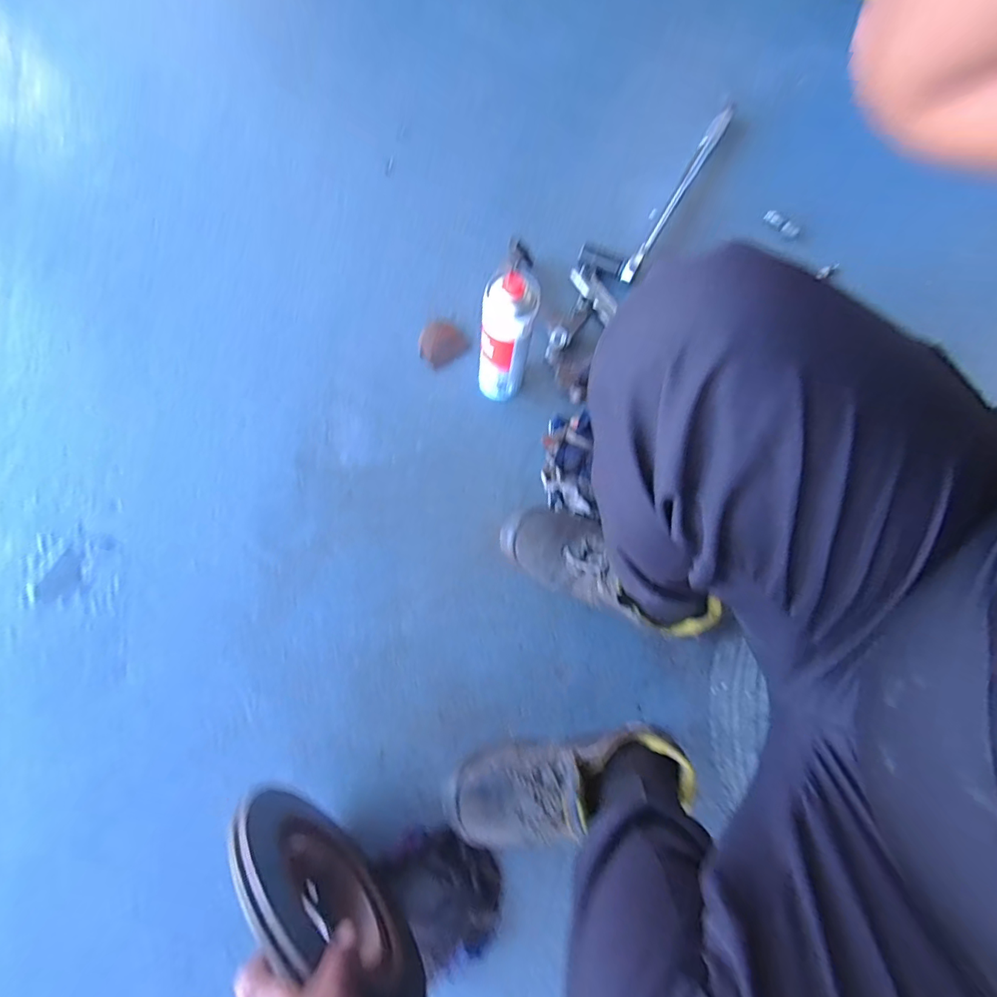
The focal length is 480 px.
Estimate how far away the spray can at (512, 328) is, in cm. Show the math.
Opposite edges: (514, 270), (498, 402)
Physical span: about 17.2 cm
Span in pixels = sqrt((514 - 498)^2 + (402 - 270)^2) = 133 px
Depth = focal length * physical span / span in pixels = 480 * 17.2 / 133 = 62.1 cm
